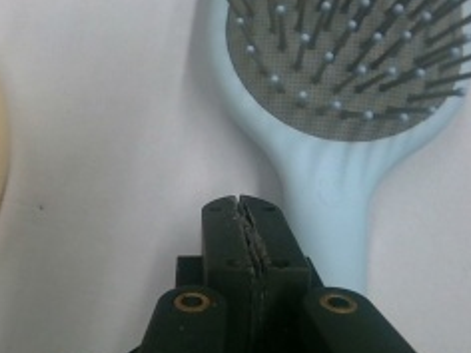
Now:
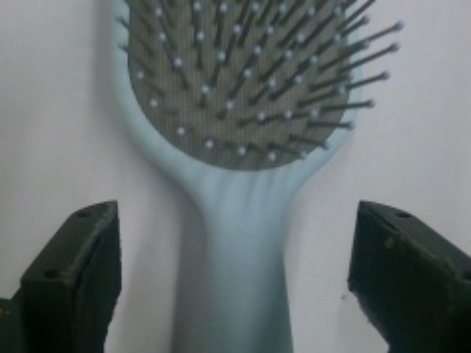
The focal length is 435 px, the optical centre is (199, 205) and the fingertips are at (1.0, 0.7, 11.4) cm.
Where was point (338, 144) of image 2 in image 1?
[449, 115]
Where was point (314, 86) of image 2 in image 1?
[425, 46]
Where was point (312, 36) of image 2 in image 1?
out of view
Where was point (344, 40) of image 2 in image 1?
[464, 1]
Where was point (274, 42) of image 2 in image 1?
out of view
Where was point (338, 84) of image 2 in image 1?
[452, 46]
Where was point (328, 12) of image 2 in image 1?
out of view
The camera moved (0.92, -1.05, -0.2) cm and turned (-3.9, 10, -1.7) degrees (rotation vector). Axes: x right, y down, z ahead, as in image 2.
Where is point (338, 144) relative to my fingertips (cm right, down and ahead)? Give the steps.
Match in image 1: (449, 115)
Lens distortion: small
Corrected for the turn = (449, 115) rotated by (3.9, -10, 1.7) degrees = (362, 98)
Disparity in y = 98 - 144 = -46 px
Pixels from centre = 98 - 205 = -107 px
Depth = (focal length * move down - pixels from centre * move ahead) / disparity = (435 * (-1.05) - (-107) * (-0.2)) / (-46) = (-456.75 - 21.4) / (-46) = -478.15 / (-46) = 10.4 cm
Right of the camera = (x - centre x) * depth / focal length = (338 - 199) * 10.4 / 435 = 3.3 cm
Down from the camera = (y - centre y) * depth / focal length = (144 - 205) * 10.4 / 435 = -1.5 cm
Offset = (right, down, depth) - fingertips = (3.3, -1.5, 10.4) - (1.0, 0.7, 11.4) = (2.3, -2.2, -1.0) cm
Between the fingers? no
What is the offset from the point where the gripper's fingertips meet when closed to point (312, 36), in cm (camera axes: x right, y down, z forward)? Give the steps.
Match in image 1: out of view, so can't triangulate
Estimated depth ≈ 10.1 cm
Right of the camera = (x - centre x) * depth / focal length = (312 - 199) * 10.1 / 435 = 2.6 cm
Down from the camera = (y - centre y) * depth / focal length = (36 - 205) * 10.1 / 435 = -3.9 cm
Offset = (right, down, depth) - fingertips = (2.6, -3.9, 10.1) - (1.0, 0.7, 11.4) = (1.6, -4.6, -1.3) cm
Between the fingers? no
